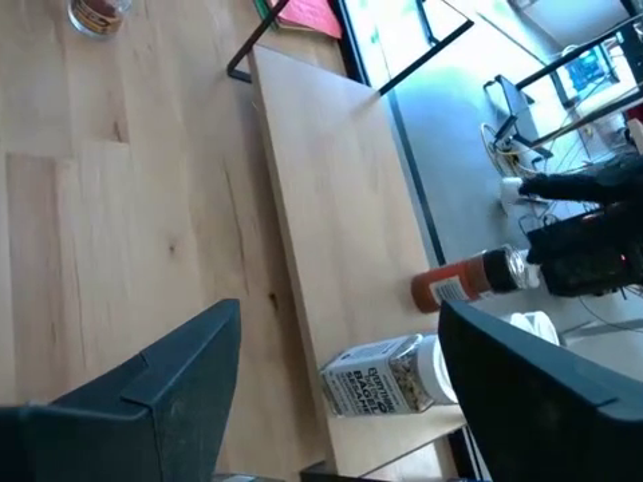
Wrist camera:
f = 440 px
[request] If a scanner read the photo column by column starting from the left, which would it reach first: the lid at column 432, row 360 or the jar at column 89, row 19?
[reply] the jar
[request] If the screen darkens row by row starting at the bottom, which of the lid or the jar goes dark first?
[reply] the lid
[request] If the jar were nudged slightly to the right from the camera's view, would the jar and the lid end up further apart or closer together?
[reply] closer together
